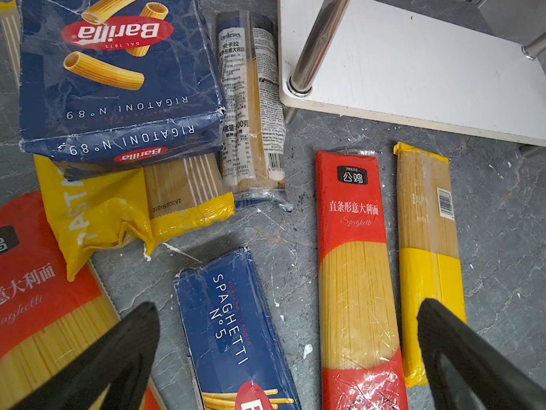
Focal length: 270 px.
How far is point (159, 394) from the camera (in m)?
0.219
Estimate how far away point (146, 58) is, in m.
0.234
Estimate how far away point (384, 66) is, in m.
0.363
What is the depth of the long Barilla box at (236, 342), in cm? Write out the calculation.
Actual span ≈ 7.2 cm
Endpoints: (189, 357), (275, 330)
Span in the image = √((275 - 189)² + (357 - 330)²) = 90 px
Depth = focal length · actual span / span in the image = 270 · 7.2 / 90 = 21.6 cm
